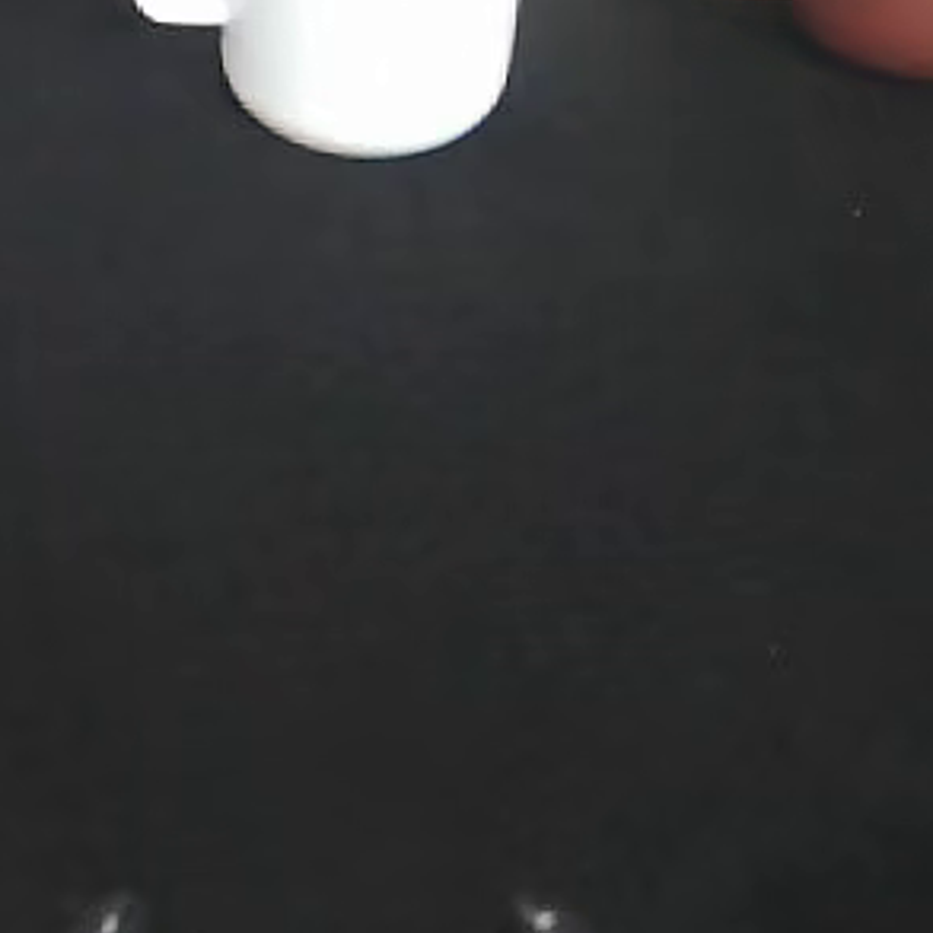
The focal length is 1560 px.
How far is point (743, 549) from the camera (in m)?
0.366
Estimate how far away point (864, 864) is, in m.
0.313
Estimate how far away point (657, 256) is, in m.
0.443
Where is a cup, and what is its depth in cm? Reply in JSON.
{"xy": [364, 11], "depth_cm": 43.4}
